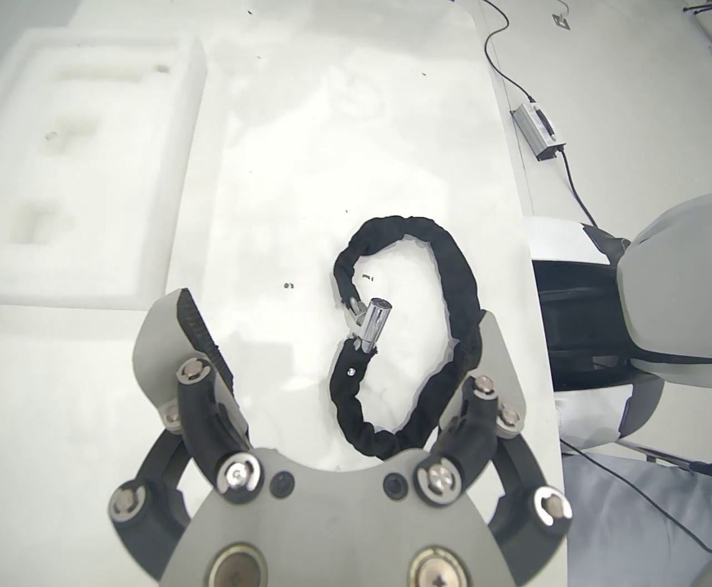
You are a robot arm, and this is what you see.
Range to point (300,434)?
Somewhere near 23.1 cm.

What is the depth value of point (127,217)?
Looks like 21.3 cm.

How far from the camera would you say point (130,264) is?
Approximately 20.2 cm.

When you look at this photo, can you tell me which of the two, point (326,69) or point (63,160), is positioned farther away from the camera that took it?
The more distant is point (326,69).

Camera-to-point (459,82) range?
Roughly 36.9 cm from the viewpoint.

